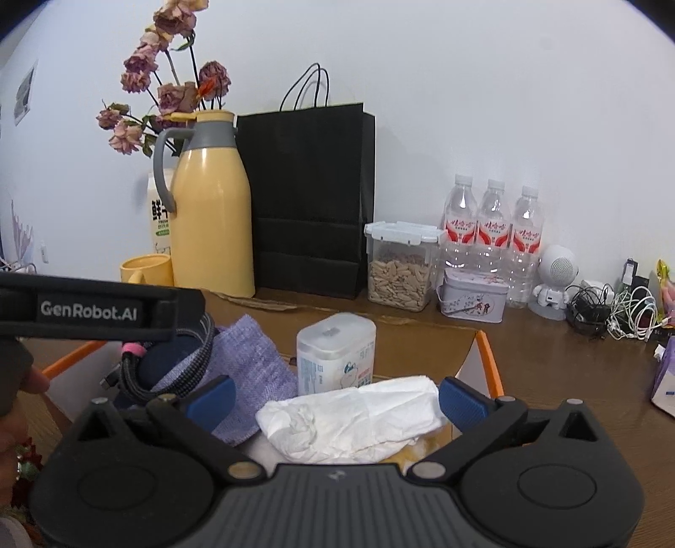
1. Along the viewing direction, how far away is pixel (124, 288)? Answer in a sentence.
The distance between the lens and pixel (124, 288) is 9.4 cm.
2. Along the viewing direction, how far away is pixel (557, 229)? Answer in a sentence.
The distance between the lens and pixel (557, 229) is 48.0 cm.
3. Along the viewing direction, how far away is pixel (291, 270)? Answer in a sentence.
The distance between the lens and pixel (291, 270) is 53.8 cm.
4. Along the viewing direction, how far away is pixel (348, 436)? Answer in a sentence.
The distance between the lens and pixel (348, 436) is 14.6 cm.
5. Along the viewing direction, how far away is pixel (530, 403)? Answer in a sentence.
The distance between the lens and pixel (530, 403) is 27.1 cm.
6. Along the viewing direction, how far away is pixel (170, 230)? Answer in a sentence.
The distance between the lens and pixel (170, 230) is 42.8 cm.
